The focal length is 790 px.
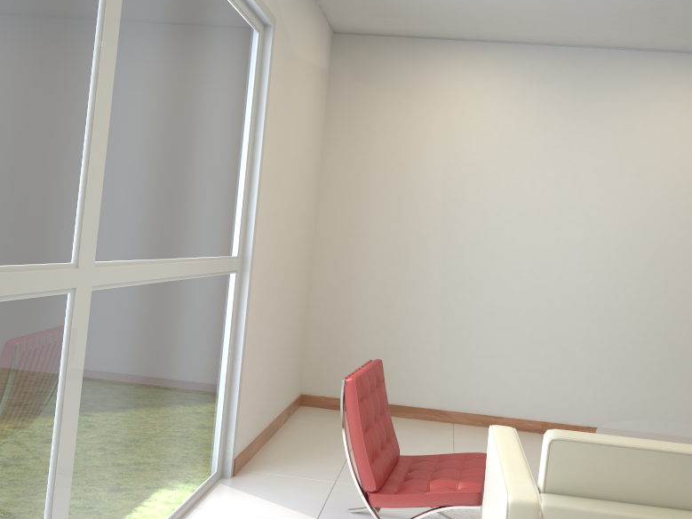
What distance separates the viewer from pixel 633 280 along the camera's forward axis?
20.9 feet

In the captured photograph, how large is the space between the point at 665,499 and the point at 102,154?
207 centimetres

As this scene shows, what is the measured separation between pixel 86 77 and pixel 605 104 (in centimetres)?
492

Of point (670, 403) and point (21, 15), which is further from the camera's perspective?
point (670, 403)

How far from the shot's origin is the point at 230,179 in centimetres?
425

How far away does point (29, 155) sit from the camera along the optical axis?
224cm

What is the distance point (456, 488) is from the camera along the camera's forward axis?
359 cm

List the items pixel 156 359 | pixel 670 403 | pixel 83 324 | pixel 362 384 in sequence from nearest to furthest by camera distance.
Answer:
pixel 83 324
pixel 156 359
pixel 362 384
pixel 670 403

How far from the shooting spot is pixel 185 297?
3.72m

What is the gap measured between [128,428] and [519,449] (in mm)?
1522

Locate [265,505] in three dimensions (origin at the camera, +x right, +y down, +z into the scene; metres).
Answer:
(-0.42, 1.29, 4.25)

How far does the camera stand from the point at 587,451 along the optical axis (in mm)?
2308

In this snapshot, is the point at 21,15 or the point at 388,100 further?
the point at 388,100

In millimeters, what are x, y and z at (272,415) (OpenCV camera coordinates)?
(-518, 1093, 5649)

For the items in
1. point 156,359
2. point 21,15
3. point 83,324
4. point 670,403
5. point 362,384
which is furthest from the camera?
point 670,403

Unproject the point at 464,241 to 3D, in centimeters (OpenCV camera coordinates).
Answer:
(98, -15, 654)

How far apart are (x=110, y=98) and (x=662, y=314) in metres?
5.07

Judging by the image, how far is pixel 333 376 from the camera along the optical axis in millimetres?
6699

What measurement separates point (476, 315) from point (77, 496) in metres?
4.25

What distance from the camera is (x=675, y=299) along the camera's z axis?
20.8ft

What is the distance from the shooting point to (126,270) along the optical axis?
2976 mm

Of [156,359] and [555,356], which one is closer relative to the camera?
[156,359]

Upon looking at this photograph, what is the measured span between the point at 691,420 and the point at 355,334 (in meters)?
2.76
